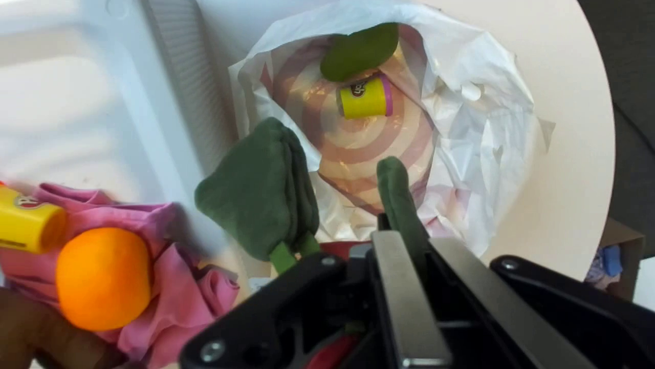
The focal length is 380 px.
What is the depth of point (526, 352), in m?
0.07
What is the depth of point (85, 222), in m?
0.29
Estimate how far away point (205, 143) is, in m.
0.32
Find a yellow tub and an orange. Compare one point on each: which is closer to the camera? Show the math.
Yellow tub: pixel (364, 97), depth ≈ 42.3 cm
Orange: pixel (104, 279), depth ≈ 26.0 cm
Compare the depths: 26.0 < 42.3
Closer to the camera: orange
